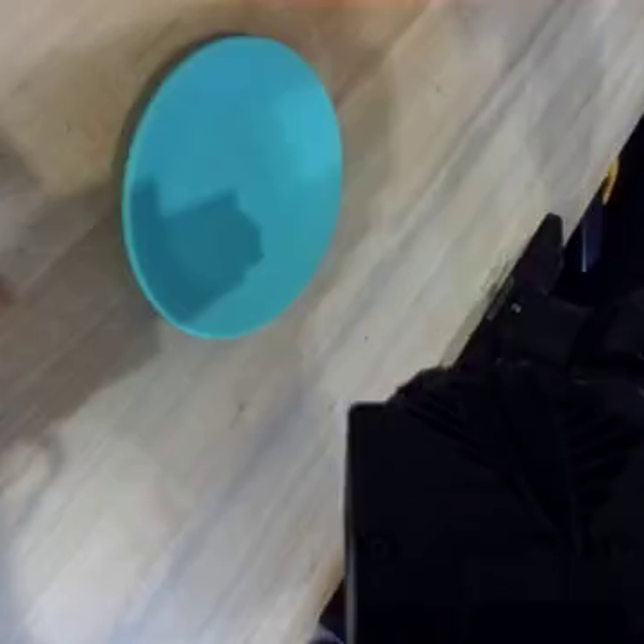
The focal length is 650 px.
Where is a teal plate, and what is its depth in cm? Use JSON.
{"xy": [231, 186], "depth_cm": 24.8}
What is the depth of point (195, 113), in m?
0.224
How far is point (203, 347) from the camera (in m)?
0.269
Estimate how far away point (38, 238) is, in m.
0.198
